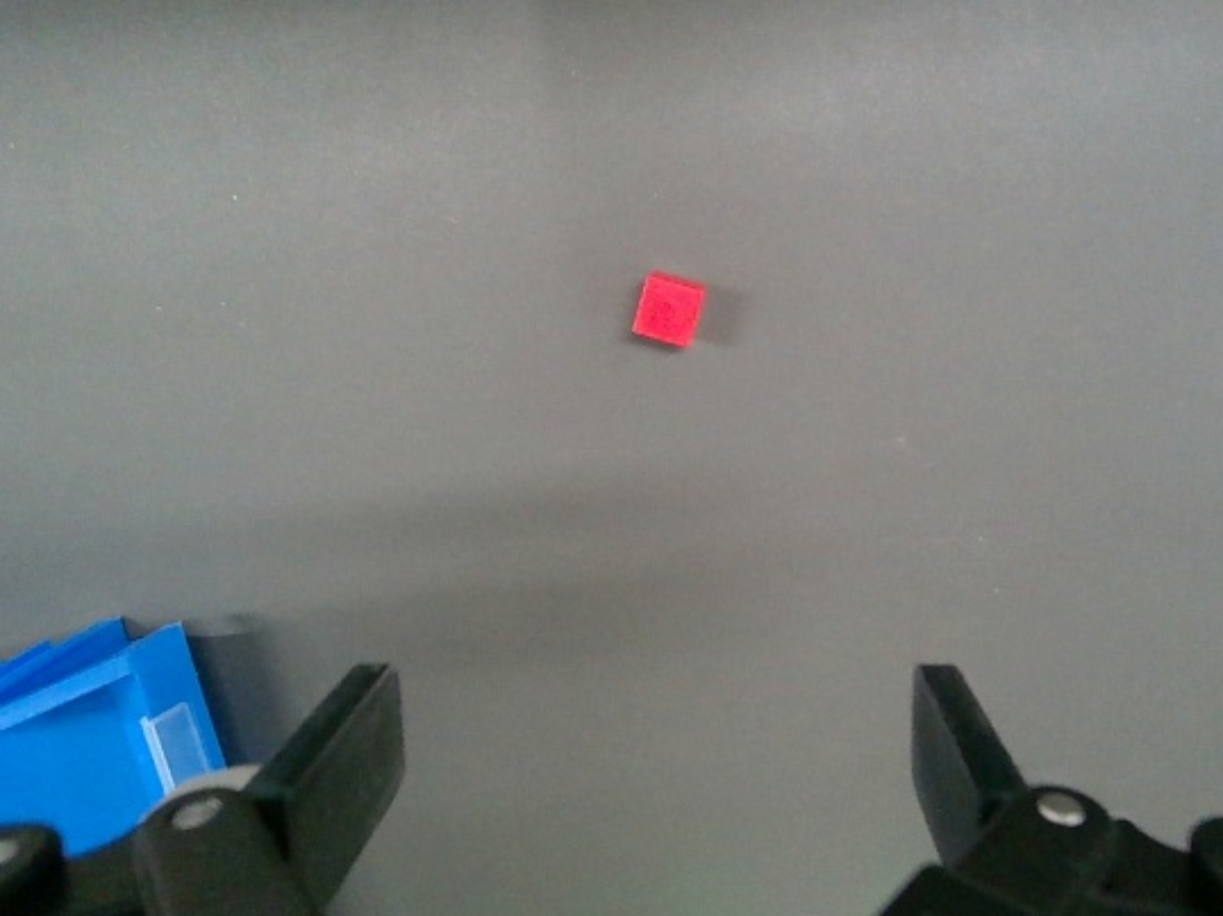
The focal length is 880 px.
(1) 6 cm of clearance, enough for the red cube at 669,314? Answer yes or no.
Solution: yes
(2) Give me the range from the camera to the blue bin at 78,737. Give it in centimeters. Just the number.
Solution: 60.6
